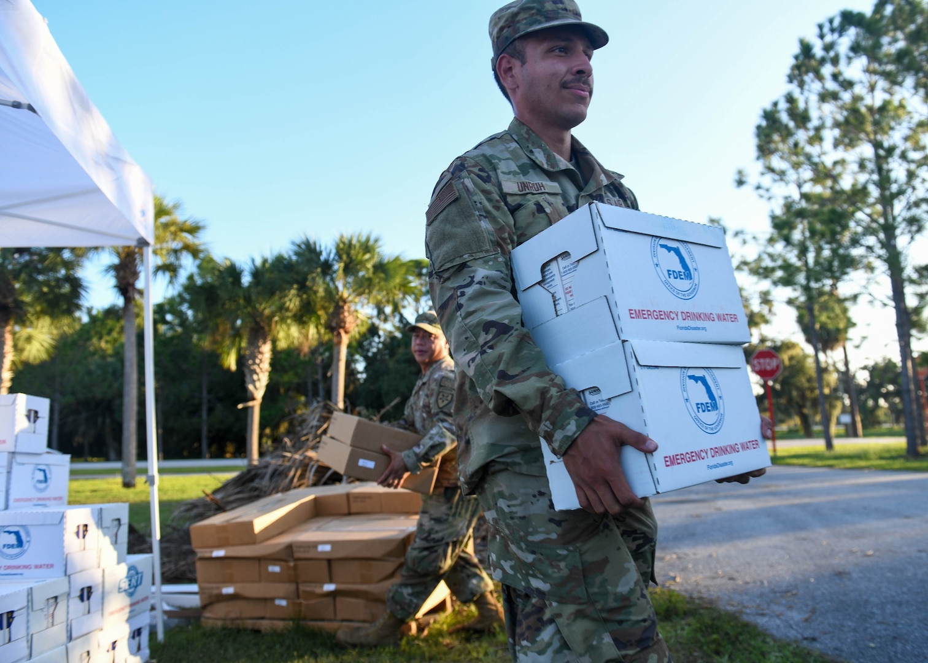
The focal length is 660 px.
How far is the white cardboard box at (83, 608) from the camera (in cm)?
348.6
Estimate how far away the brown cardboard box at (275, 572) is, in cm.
450.4
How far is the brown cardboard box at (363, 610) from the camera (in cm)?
434.0
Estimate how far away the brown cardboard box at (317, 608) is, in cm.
443.0
